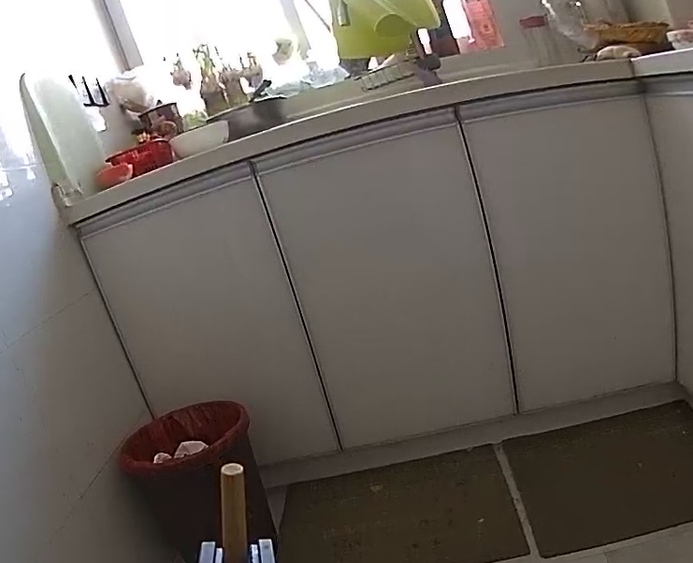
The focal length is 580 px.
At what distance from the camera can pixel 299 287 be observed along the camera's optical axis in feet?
3.806

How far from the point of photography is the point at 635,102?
103.7cm

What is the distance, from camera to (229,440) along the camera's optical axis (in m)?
0.982

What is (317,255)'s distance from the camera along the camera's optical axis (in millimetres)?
1141

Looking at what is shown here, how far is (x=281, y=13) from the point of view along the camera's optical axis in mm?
1640

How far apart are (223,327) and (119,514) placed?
0.440m

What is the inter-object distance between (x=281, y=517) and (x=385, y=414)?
32.6cm

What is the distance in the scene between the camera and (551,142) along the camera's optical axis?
1.070 metres

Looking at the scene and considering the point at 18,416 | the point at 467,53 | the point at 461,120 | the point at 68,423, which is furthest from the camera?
the point at 467,53

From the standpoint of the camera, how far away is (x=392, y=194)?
110.7 cm

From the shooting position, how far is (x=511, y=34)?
4.982 ft

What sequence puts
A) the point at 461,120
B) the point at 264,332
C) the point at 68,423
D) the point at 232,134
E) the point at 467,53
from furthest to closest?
1. the point at 467,53
2. the point at 232,134
3. the point at 264,332
4. the point at 461,120
5. the point at 68,423

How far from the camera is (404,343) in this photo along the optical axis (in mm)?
1184

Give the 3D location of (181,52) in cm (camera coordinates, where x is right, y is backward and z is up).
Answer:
(-46.0, -162.6, 72.3)

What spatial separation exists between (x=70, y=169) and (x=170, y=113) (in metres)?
0.575

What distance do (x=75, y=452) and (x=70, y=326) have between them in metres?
0.251

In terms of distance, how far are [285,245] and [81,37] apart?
0.949 m

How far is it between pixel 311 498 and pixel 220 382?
33.8 cm

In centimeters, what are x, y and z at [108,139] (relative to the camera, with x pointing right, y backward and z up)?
(-61.3, -143.1, 40.7)

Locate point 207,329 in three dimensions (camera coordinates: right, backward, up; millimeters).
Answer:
(-292, -1187, -99)

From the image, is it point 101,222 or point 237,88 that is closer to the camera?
point 101,222

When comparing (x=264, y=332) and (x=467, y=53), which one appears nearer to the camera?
(x=264, y=332)
